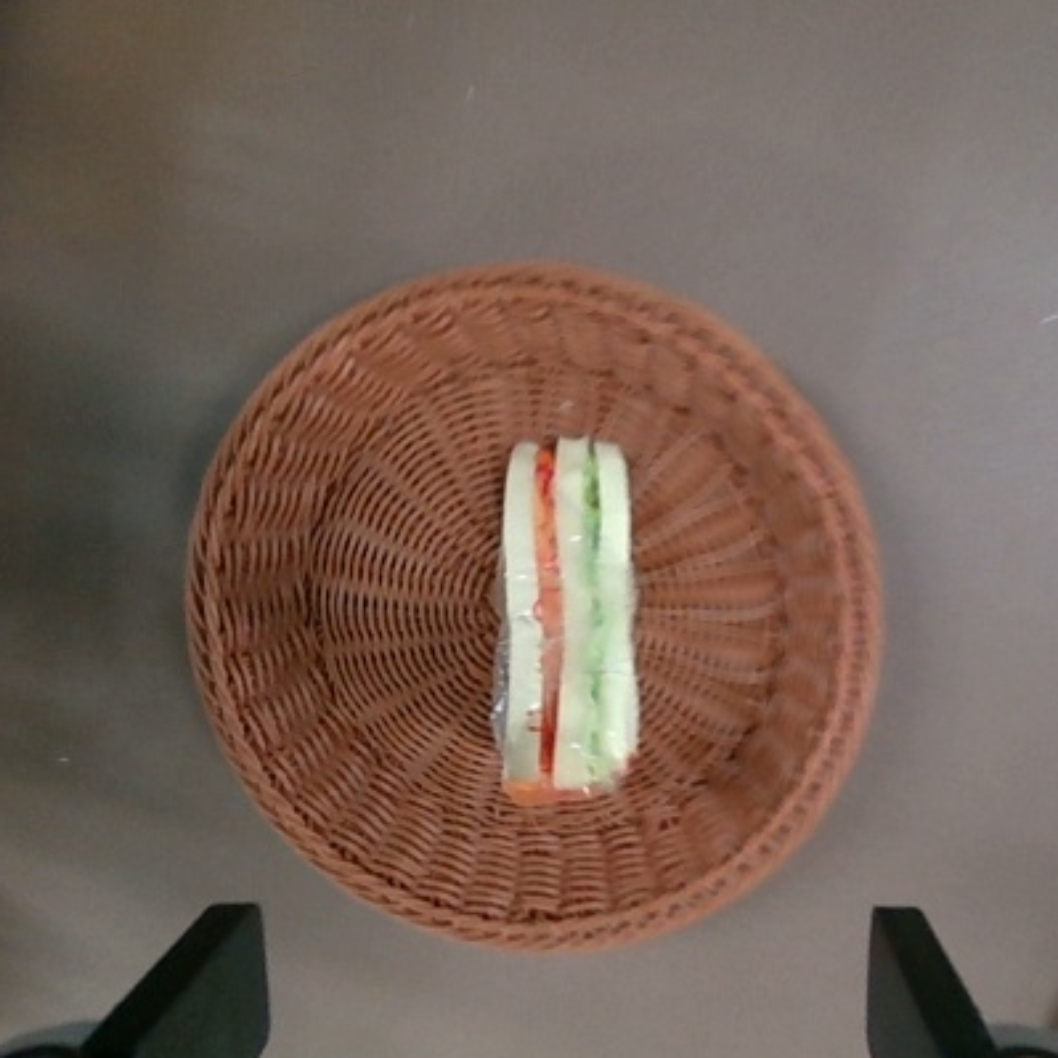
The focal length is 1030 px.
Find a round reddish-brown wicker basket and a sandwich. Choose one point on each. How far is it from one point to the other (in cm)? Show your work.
Round reddish-brown wicker basket: pixel (343, 603), depth: about 48.2 cm
Sandwich: pixel (566, 627), depth: about 38.8 cm
Difference in the image plane: about 11.3 cm
Depth difference = 48.2 - 38.8 = 9.4 cm
Distance = sqrt(difference in the image plane^2 + depth difference^2) = sqrt(11.3^2 + 9.4^2) = 14.7 cm
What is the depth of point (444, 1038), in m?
0.53
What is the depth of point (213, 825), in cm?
51.7
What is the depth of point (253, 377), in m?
0.47
